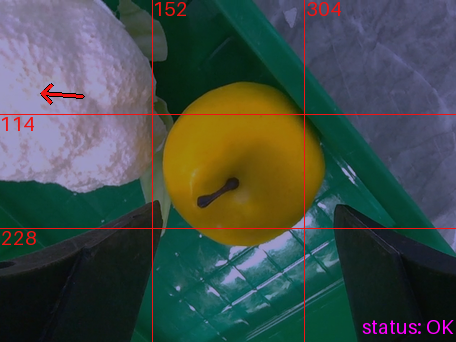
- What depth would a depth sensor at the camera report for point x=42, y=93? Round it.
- 12 centimetres
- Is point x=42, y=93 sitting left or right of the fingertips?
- left
